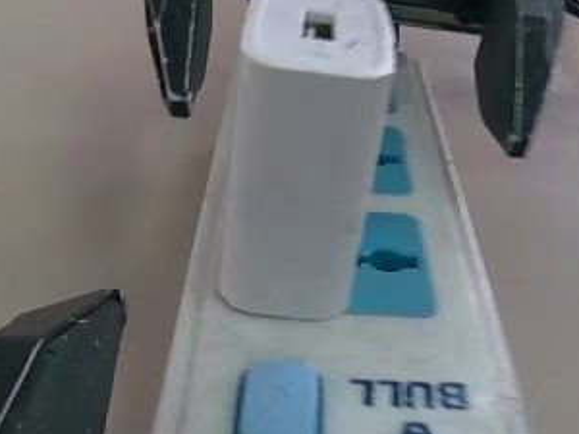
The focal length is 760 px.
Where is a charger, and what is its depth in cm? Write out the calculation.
Pixel: (303, 151)
Edge pixels: (231, 137), (375, 167)
Span in pixels = sqrt((375 - 231)^2 + (167 - 137)^2) = 147 px
Actual span ≈ 2.2 cm
Depth = focal length * actual span / span in pixels = 760 * 2.2 / 147 = 11.4 cm
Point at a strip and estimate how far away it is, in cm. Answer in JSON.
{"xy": [359, 413], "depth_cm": 11.5}
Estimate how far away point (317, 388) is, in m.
0.113
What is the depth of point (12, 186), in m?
0.225
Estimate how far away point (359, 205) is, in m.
0.118
